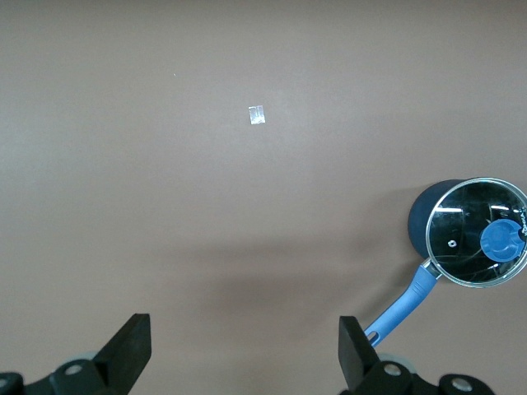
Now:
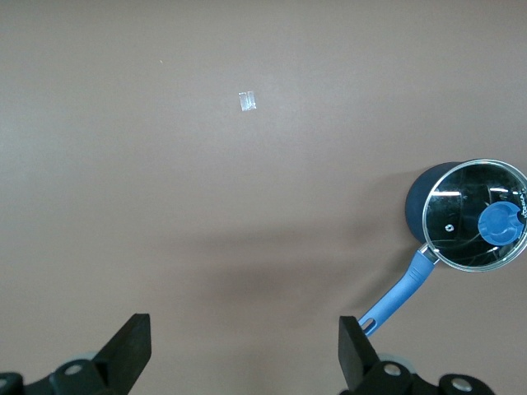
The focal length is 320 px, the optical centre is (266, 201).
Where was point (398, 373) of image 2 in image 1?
on the gripper
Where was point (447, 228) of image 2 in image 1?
[450, 243]
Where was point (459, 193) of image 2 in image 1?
[462, 210]
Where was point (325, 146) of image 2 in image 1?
[331, 160]
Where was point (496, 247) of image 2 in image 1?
[497, 263]
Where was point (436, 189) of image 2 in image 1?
[440, 205]
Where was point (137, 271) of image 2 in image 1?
[141, 278]
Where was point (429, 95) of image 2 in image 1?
[433, 114]
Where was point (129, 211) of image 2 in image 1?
[137, 219]
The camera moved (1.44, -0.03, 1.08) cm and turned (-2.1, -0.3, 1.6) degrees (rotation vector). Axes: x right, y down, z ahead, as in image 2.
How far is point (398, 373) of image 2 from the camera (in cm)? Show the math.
In image 1: it moves with the camera, so can't triangulate
Depth ≈ 10.2 cm
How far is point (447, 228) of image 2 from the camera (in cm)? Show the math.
In image 1: (450, 243)
Lens distortion: small
Corrected for the turn = (450, 243) rotated by (2.1, 0.3, -1.6) degrees = (452, 226)
Shift in x = 452 - 447 = 5 px, too small to triangulate
Depth ≈ 46.4 cm
